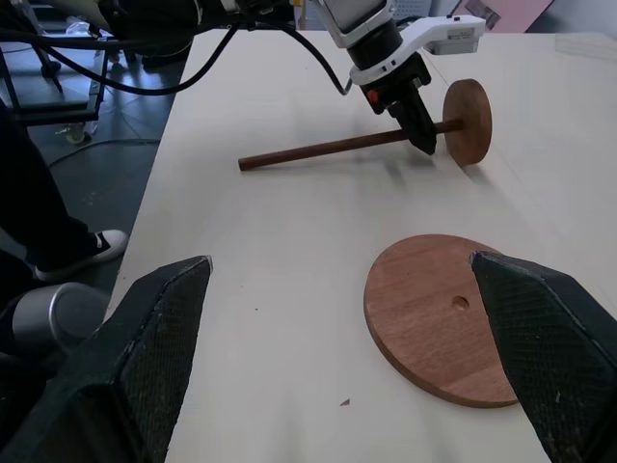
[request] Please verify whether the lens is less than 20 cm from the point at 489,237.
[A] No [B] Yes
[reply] A
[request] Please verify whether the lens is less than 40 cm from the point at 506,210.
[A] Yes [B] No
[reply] A
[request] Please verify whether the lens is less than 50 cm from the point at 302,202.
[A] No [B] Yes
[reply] B
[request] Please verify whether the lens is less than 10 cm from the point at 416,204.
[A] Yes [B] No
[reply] B
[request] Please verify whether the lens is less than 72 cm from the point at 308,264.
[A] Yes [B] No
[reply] A
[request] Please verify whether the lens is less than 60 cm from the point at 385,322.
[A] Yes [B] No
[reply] A
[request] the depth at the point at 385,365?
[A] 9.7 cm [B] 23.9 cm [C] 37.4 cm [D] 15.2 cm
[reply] B
